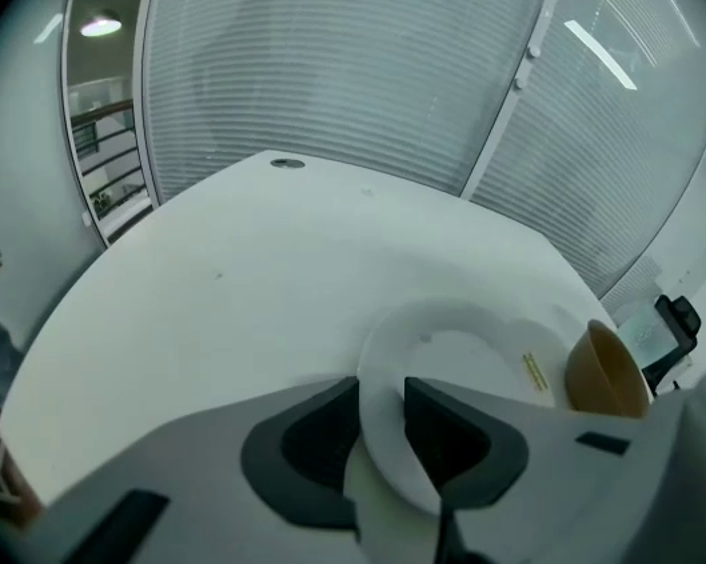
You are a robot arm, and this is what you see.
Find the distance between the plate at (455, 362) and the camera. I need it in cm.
Around 12.3 centimeters.
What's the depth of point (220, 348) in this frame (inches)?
It's roughly 4.5 inches from the lens.
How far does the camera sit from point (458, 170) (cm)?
Estimated at 46.5 centimeters.
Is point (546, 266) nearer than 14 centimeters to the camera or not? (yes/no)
no
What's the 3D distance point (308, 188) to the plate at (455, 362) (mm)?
Just about 295 millimeters.
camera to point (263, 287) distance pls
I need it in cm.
About 15.3 centimeters from the camera.
